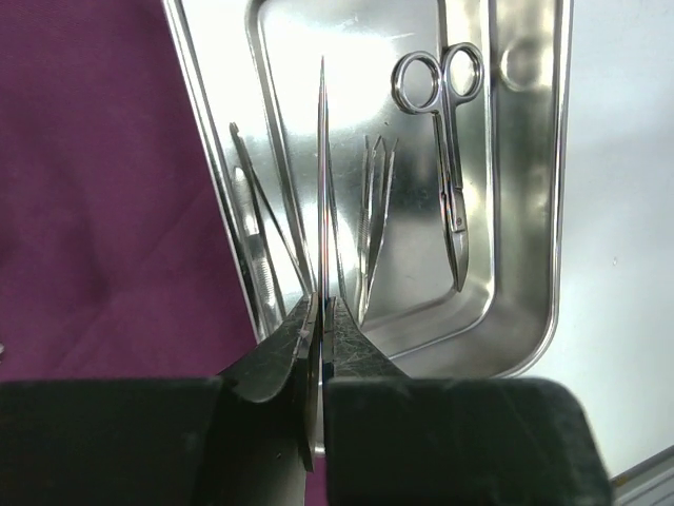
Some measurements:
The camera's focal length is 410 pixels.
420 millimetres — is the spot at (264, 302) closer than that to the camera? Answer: Yep
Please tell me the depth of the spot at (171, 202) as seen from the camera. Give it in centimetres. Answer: 17.6 centimetres
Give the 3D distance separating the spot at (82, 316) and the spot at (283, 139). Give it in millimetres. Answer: 117 millimetres
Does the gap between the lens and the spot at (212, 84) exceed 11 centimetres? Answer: Yep
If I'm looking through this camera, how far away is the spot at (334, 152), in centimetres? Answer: 19.5 centimetres
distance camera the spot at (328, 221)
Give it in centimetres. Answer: 20.4 centimetres
